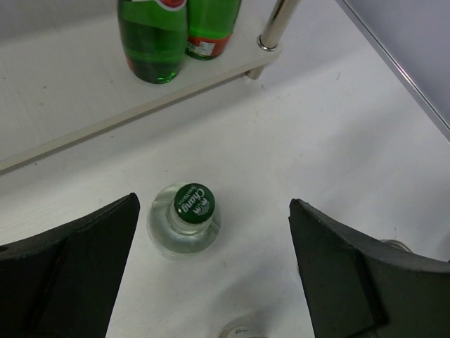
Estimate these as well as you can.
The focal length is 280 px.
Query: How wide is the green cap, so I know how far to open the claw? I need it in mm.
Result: I'd estimate 26 millimetres.
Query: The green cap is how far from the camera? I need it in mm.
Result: The green cap sits about 177 millimetres away.
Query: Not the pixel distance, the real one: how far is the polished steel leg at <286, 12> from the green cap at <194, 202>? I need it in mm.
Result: Roughly 271 millimetres in a straight line.
